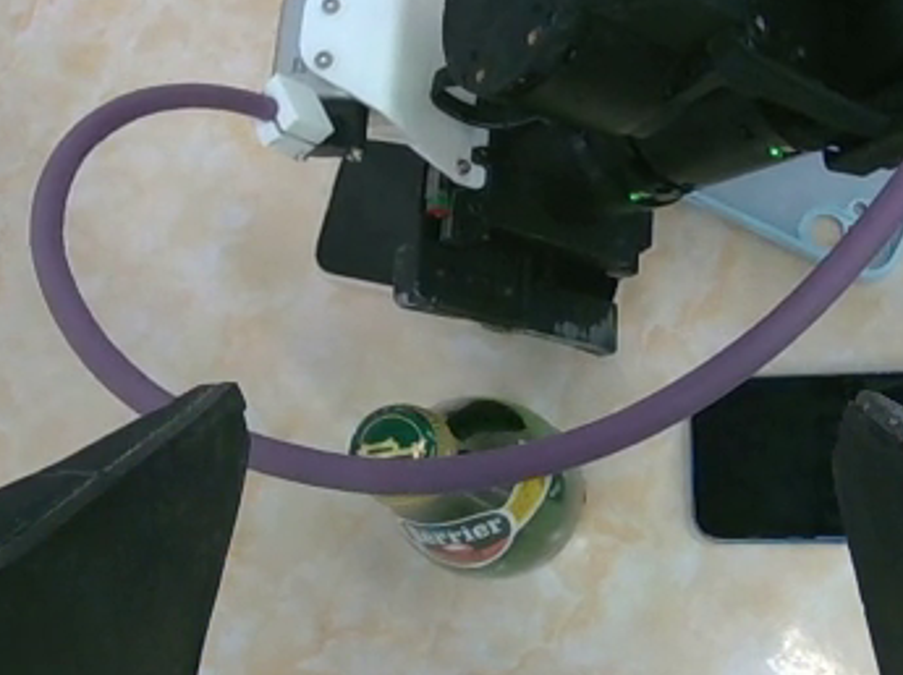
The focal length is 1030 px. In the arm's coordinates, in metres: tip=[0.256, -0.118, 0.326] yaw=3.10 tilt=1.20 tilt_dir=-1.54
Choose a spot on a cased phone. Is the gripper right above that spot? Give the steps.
Cased phone: pixel (370, 223)
Where the gripper would land: (677, 560)
Gap right in the picture: about -0.139 m
Gap up in the picture: about 0.156 m
Picture right, in the arm's axes = (cos(yaw), sin(yaw)) = (cos(3.10), sin(3.10)) = (-0.999, 0.042)
Picture up, in the arm's axes = (-sin(yaw), cos(yaw)) = (-0.042, -0.999)
Move = gap right * picture right + gap up * picture up = -0.139 * (-0.999, 0.042) + 0.156 * (-0.042, -0.999) = (0.132, -0.162) m
Goal = tip + move = (0.256, -0.118) + (0.132, -0.162) = (0.388, -0.280) m
Length of the move = sqrt(0.132^2 + (-0.162)^2) = 0.209 m
Lined up (within 0.02 m)? 0.209 >= 0.02, so no
